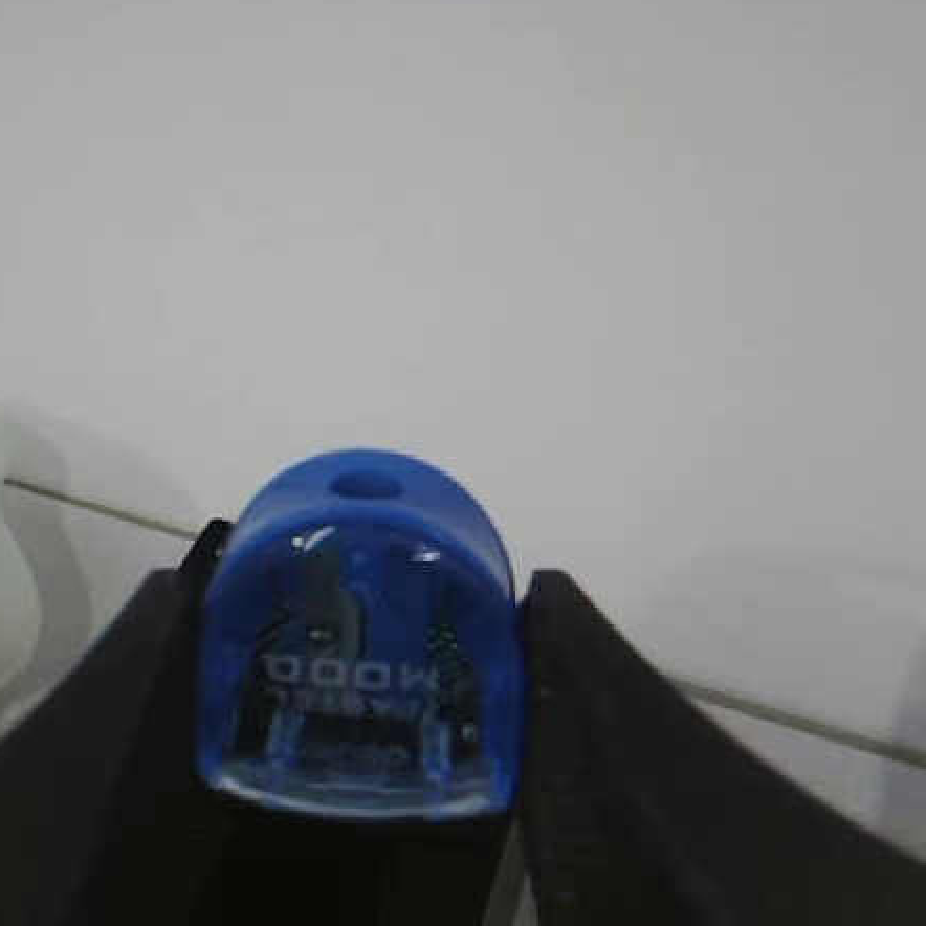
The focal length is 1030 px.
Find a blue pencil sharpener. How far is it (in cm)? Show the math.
Pixel: (363, 669)
Opposite edges: (360, 451), (360, 818)
Span in pixels = 818 - 451 = 367 px
Physical span ≈ 3.8 cm
Distance from the camera = focal length * physical span / span in pixels = 1030 * 3.8 / 367 = 10.7 cm
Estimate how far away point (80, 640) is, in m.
0.309
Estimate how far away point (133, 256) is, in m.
0.447
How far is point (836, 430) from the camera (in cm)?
35.4
